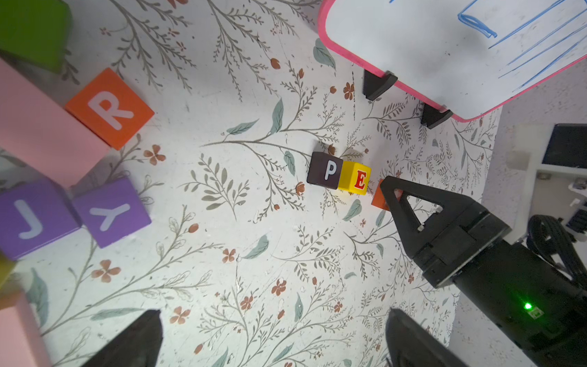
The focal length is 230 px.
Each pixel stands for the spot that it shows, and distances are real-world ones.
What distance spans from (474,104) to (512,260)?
24.0 centimetres

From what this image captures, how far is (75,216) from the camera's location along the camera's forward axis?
120 millimetres

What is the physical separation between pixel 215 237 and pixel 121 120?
9.9 cm

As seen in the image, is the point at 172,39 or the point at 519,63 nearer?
the point at 172,39

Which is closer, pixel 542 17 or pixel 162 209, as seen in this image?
pixel 162 209

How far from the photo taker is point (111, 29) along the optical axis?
12.9cm

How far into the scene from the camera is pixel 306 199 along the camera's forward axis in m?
0.24

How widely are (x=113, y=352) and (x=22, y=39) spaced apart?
0.13 m

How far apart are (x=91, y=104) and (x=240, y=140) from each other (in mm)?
93

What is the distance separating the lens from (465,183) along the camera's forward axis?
484 millimetres

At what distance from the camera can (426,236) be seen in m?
0.21

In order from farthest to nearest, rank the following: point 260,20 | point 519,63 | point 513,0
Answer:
point 519,63
point 513,0
point 260,20

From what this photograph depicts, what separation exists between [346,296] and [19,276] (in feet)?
0.99

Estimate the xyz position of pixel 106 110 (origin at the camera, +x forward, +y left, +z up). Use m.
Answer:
(0.121, 0.101, 0.037)

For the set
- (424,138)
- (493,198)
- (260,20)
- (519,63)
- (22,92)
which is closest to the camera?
(22,92)

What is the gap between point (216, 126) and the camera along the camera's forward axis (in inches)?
6.78

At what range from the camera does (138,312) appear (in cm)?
15.5

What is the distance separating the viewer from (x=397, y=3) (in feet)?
0.59

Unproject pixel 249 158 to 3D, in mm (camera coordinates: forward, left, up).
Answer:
(192, 38, 19)

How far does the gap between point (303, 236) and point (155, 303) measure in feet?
0.46

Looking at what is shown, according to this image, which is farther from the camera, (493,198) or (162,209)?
(493,198)

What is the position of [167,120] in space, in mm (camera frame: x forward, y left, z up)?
(152, 85, 39)

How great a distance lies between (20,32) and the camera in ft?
0.32
